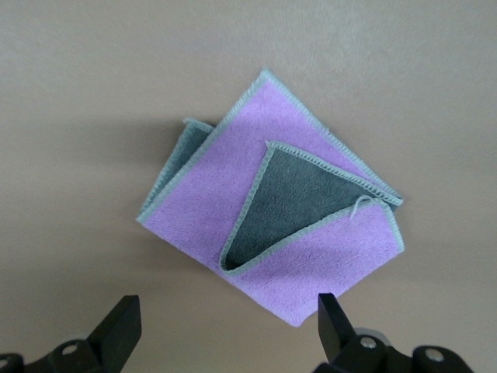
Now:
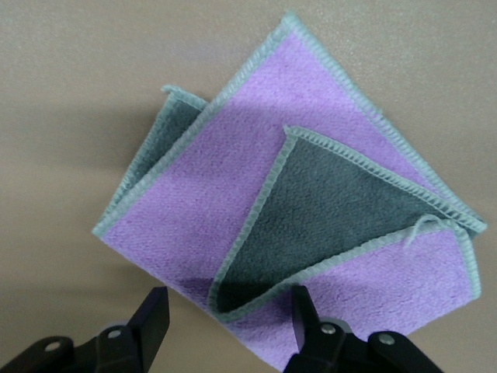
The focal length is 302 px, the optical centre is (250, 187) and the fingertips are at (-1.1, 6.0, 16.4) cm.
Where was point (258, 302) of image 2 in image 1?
[254, 261]
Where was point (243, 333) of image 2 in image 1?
[245, 284]
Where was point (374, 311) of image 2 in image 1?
[334, 264]
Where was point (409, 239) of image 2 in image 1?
[353, 213]
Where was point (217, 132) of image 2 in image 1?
[221, 147]
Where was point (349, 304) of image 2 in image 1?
[317, 261]
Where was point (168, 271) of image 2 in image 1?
[191, 245]
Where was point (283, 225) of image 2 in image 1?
[269, 208]
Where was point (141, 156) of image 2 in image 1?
[169, 165]
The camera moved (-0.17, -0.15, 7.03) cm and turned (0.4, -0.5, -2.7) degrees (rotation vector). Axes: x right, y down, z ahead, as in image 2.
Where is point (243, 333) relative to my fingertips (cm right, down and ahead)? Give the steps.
Same point in image 1: (245, 284)
Lens distortion: small
Corrected for the turn = (245, 284) rotated by (-0.4, 0.5, 2.7) degrees = (243, 286)
Shift in y = 286 − 333 = -47 px
Pixels from centre = 286 − 187 = 99 px
Depth = (focal length × move down − pixels from centre × move ahead) ÷ shift = (302 × (-0.15) − 99 × 7.03) ÷ (-47) = (-45.3 − 695.97) ÷ (-47) = -741.27 ÷ (-47) = 15.8 cm
Right of the camera = (x − centre x) × depth ÷ focal length = (243 − 250) × 15.8 ÷ 302 = -0.4 cm
Down from the camera = (y − centre y) × depth ÷ focal length = (333 − 187) × 15.8 ÷ 302 = 7.6 cm
Offset = (right, down, depth) − fingertips = (-0.4, 7.6, 15.8) − (-1.1, 6.0, 16.4) = (0.7, 1.6, -0.6) cm
Between the fingers? maybe
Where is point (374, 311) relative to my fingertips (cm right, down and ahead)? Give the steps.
Same point in image 1: (334, 264)
Lens distortion: small
Corrected for the turn = (334, 264) rotated by (-0.4, 0.5, 2.7) degrees = (333, 270)
Shift in x = 333 − 374 = -41 px
Pixels from centre = 333 − 250 = 83 px
Depth = (focal length × move right − pixels from centre × move ahead) ÷ shift = (302 × (-0.17) − 83 × 7.03) ÷ (-41) = (-51.34 − 583.49) ÷ (-41) = -634.83 ÷ (-41) = 15.5 cm
Right of the camera = (x − centre x) × depth ÷ focal length = (374 − 250) × 15.5 ÷ 302 = 6.4 cm
Down from the camera = (y − centre y) × depth ÷ focal length = (311 − 187) × 15.5 ÷ 302 = 6.4 cm
Offset = (right, down, depth) − fingertips = (6.4, 6.4, 15.5) − (-1.1, 6.0, 16.4) = (7.5, 0.4, -0.9) cm
Between the fingers? no
